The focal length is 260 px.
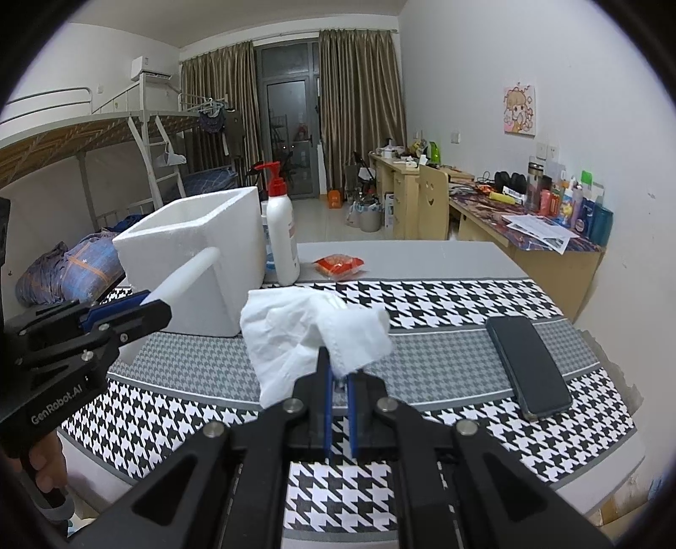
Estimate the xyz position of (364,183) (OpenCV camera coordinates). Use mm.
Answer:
(320, -1262, 2968)

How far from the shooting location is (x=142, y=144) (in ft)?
4.007

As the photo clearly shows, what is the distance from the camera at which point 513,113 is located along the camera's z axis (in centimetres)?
96.3

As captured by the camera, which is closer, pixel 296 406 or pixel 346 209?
pixel 296 406

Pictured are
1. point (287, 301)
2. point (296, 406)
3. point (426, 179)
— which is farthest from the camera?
point (426, 179)

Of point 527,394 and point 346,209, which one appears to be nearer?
point 527,394

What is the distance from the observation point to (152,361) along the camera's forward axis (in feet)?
0.916

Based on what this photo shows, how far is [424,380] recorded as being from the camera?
255 mm

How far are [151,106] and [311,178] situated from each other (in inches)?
107.42

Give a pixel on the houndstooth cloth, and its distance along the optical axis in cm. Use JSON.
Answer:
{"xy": [443, 296], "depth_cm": 38.0}

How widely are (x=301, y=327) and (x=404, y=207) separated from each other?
71.67 inches

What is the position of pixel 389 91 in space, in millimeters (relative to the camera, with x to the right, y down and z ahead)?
(720, -2765, 2818)

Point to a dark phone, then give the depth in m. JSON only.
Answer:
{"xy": [528, 363], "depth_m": 0.236}

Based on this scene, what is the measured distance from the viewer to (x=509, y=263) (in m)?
0.462

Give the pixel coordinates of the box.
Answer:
[199,248]

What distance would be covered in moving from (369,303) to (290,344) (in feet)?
0.806

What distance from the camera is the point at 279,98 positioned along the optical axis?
9.877ft

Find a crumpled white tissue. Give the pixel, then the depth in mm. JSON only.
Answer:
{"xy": [304, 338], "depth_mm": 132}

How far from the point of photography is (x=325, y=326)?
113 millimetres

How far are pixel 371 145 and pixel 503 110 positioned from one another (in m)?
2.497

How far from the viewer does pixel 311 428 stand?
7.0 cm
